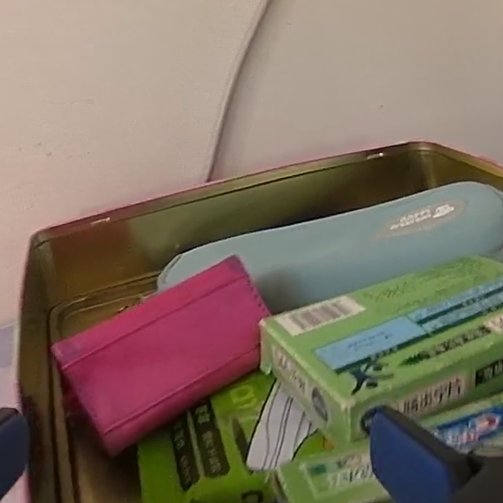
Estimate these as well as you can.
Question: If the green box at x=417, y=354 must leave the photo by the nearest side, which way does it travel, right or left?
Answer: right

Question: Turned a quarter turn clockwise, would the magenta wallet sit above the light blue pouch in the picture?
Answer: yes

Question: Swinging the camera to the left, is the magenta wallet lost from view later or earlier than the middle of the current shot?
Answer: later

Question: Suppose the green packet at x=202, y=469 is centered in the frame; which way should the camera turn to center the light blue pouch instead, left or right?
Answer: right

Question: Which is safer from a crop that removes the top part of the photo, the green packet at x=202, y=469 or the magenta wallet?
Answer: the green packet

